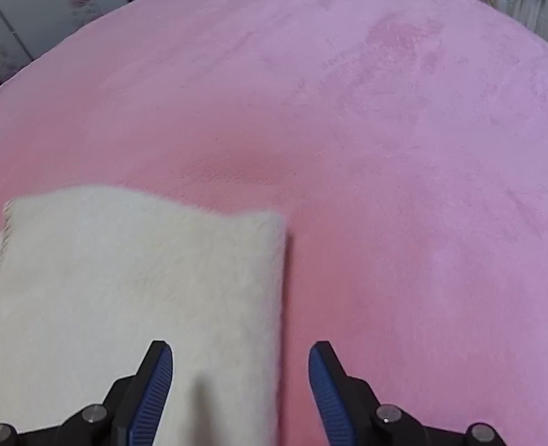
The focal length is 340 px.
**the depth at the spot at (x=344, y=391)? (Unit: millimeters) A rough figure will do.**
85

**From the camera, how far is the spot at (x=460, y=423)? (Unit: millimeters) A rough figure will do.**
107

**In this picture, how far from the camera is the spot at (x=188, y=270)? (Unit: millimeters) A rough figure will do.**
180

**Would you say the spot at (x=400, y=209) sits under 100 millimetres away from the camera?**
no

